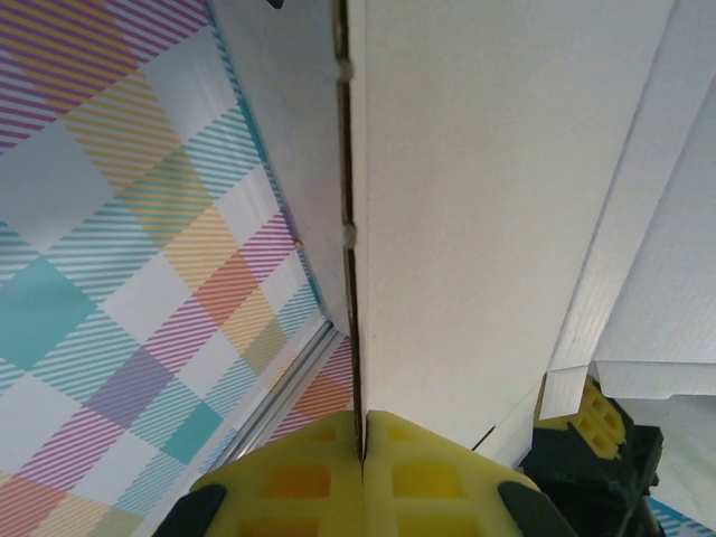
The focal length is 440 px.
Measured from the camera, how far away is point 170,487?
69.0cm

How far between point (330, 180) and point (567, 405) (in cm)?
34.5

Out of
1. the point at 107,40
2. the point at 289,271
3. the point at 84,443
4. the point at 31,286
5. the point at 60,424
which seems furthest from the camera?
the point at 289,271

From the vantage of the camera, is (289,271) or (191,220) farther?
(289,271)

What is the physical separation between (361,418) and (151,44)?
0.444m

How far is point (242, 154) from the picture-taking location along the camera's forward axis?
54.9 centimetres

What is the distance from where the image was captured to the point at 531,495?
61 mm

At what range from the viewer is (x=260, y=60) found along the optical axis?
1.391 ft

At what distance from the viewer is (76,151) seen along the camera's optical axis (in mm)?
390

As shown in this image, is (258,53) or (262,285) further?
(262,285)

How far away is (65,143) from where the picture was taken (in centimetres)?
38.1

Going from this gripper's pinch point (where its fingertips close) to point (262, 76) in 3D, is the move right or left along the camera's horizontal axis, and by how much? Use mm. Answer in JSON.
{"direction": "left", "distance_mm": 92}

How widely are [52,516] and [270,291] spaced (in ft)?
1.287

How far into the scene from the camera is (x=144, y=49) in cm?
40.3

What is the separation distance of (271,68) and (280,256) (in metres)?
0.324

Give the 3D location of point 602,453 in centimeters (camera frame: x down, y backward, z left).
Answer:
(10.5, -24.8, -14.2)

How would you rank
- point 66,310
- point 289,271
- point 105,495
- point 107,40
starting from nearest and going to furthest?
1. point 107,40
2. point 66,310
3. point 105,495
4. point 289,271

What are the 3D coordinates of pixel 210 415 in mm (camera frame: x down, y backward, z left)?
(235, -707, 229)

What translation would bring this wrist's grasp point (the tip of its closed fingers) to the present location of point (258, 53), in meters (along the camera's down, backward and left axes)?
(-0.242, -0.324, 0.091)

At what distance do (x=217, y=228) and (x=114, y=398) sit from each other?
9.56 inches

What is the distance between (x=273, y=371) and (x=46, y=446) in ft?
1.259

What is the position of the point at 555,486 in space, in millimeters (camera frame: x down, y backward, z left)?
(131, -265, -123)

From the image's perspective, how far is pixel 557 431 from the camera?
25.4cm

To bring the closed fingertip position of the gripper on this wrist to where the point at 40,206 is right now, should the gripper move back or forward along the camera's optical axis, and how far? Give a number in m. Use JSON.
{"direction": "forward", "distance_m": 0.291}

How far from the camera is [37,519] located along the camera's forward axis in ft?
1.663

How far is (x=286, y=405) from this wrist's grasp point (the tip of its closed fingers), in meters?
0.787

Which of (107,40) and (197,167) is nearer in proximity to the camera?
(107,40)
